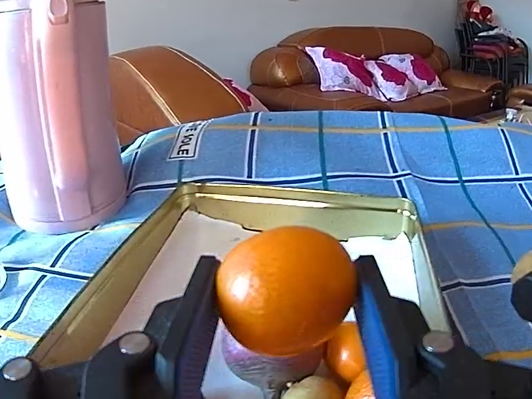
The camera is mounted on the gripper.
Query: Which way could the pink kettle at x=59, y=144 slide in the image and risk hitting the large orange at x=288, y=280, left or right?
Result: right
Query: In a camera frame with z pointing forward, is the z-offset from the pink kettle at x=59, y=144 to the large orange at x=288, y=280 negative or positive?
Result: negative
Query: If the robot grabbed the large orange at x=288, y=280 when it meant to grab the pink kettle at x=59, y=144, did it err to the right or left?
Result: right
